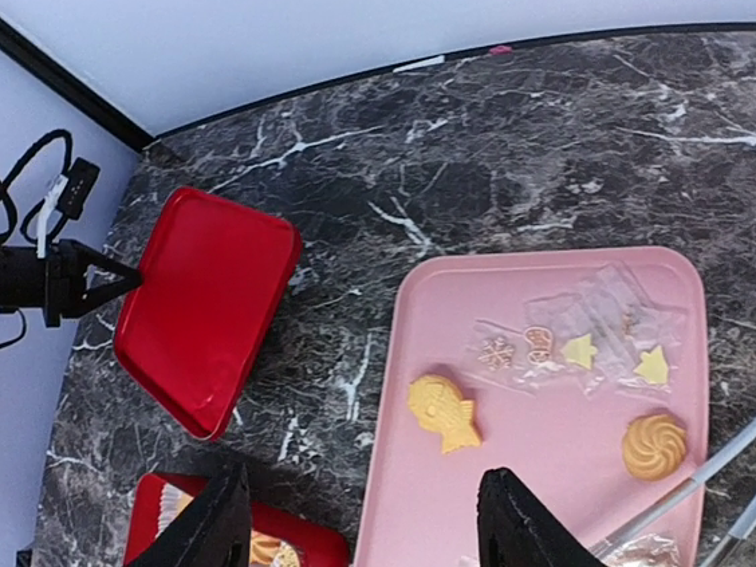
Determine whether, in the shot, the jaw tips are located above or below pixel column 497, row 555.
Above

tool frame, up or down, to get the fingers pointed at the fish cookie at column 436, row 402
Down

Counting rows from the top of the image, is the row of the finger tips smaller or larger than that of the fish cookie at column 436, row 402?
Larger

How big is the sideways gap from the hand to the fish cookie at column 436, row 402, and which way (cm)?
4.7 centimeters right

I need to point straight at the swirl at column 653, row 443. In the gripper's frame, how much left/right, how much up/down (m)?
0.171 meters right; 0.105 meters down

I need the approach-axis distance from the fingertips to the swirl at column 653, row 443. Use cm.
About 9.0 centimeters

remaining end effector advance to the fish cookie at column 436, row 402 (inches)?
About 6.3 inches

